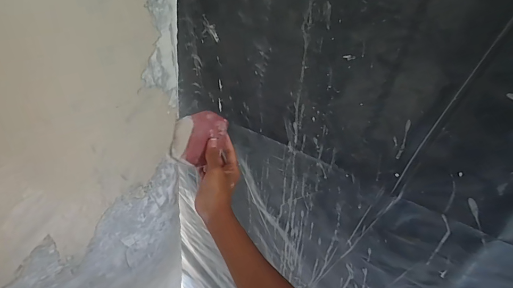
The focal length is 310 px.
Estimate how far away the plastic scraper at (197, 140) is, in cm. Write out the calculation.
Edge pixels: (172, 138), (225, 138)
Actual span ≈ 9.0 cm
Apparent span = 225 − 172 = 53 px
Depth = focal length × actual span / apparent span = 310 × 9.0 / 53 = 52.6 cm
